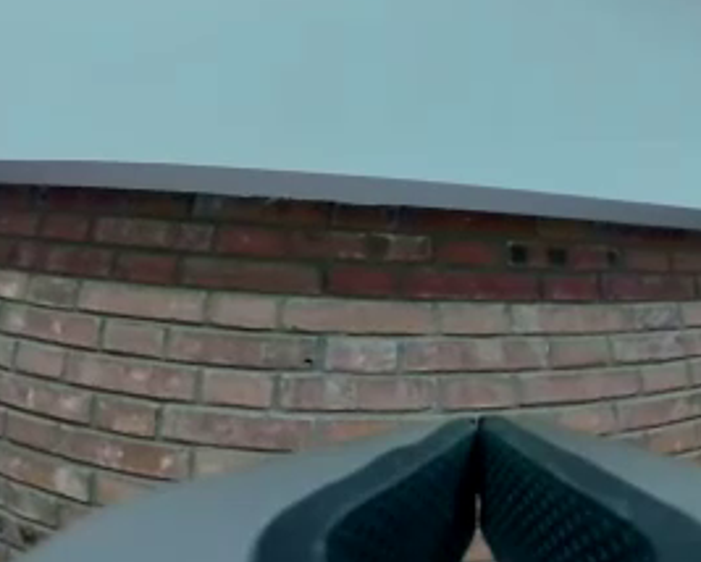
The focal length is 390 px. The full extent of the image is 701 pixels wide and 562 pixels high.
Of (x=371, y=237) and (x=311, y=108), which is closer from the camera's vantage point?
(x=311, y=108)

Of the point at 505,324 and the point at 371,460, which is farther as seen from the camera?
the point at 505,324

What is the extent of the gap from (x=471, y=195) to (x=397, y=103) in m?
0.176

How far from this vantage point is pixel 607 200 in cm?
50.8

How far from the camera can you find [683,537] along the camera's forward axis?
0.044 meters

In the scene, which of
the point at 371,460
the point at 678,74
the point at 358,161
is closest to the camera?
the point at 371,460

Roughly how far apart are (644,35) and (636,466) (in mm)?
953

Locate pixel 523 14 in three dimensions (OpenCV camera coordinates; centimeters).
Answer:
(30.5, -51.2, 60.0)

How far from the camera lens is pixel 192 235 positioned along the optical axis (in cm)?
65.9

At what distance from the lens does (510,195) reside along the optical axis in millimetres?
529

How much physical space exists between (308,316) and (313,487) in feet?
1.774

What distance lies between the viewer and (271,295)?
0.629 m

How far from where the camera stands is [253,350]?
0.610m

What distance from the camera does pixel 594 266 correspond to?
1.996 ft

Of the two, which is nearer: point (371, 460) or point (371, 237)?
point (371, 460)

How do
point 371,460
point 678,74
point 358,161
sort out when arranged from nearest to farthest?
point 371,460
point 358,161
point 678,74

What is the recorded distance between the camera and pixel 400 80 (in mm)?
559

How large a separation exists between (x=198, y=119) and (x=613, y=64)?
0.733 m

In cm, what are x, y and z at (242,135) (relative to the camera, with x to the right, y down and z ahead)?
(-15.5, -19.6, 54.1)

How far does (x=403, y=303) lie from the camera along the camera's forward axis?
614mm

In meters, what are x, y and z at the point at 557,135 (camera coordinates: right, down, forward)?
(0.315, -0.227, 0.528)

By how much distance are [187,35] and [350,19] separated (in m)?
0.274

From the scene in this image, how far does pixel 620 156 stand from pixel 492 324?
35.3cm
